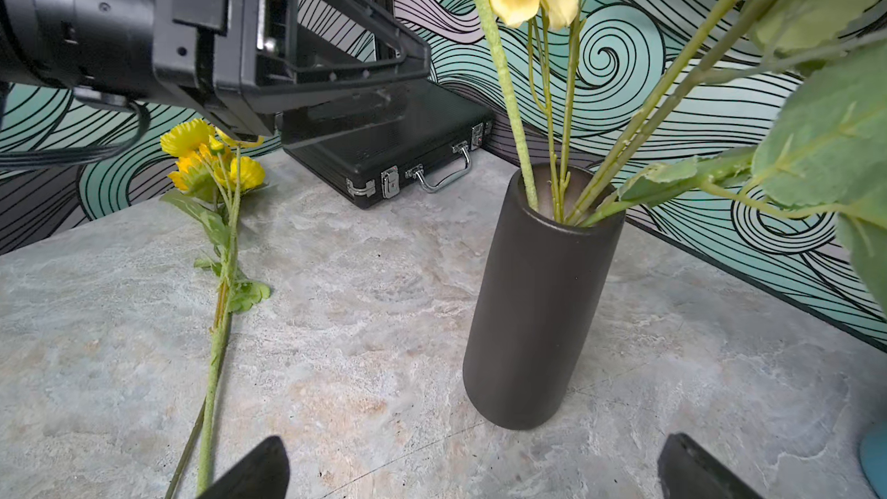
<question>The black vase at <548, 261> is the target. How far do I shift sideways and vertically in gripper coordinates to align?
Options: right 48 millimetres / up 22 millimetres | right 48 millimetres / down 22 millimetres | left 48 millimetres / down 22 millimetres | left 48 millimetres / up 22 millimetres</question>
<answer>right 48 millimetres / down 22 millimetres</answer>
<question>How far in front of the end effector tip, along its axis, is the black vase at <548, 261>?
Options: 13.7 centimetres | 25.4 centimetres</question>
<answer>13.7 centimetres</answer>
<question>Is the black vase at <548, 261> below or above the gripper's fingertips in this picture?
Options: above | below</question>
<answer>above</answer>
